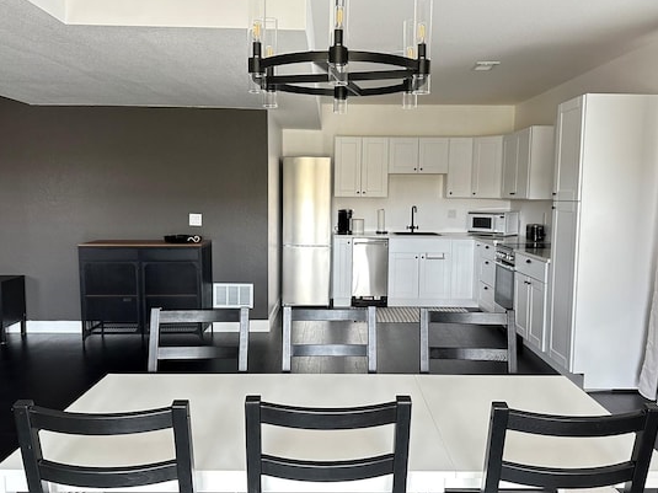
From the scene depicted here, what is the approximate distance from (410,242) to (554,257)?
2559 mm

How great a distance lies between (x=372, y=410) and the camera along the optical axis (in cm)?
123

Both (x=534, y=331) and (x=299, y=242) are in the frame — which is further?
(x=299, y=242)

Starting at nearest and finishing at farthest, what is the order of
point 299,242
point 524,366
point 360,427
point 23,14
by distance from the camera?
point 360,427 → point 23,14 → point 524,366 → point 299,242

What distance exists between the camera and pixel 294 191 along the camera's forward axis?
21.2 ft

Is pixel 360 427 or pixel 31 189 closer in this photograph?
pixel 360 427

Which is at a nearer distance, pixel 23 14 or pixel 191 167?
pixel 23 14

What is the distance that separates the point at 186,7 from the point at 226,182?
301 centimetres

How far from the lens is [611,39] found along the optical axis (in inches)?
151

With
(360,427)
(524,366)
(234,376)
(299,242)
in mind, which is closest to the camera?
(360,427)

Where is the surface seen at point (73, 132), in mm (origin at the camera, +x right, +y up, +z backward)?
(-2707, 1213, -5482)

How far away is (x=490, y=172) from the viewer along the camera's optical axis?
22.1 feet

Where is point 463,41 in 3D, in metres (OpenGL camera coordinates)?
(1.03, 1.58, -3.88)

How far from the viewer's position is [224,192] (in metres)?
5.60

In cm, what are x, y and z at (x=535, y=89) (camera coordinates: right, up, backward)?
(239, 182, -582)

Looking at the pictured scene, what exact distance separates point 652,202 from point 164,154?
4607 mm

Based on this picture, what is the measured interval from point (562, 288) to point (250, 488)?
3470 mm

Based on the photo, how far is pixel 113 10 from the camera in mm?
2648

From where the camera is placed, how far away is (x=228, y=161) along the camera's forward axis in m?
5.55

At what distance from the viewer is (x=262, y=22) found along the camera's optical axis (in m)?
1.93

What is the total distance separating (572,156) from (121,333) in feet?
15.5

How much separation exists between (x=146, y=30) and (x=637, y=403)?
400 centimetres

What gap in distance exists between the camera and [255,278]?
18.7 ft
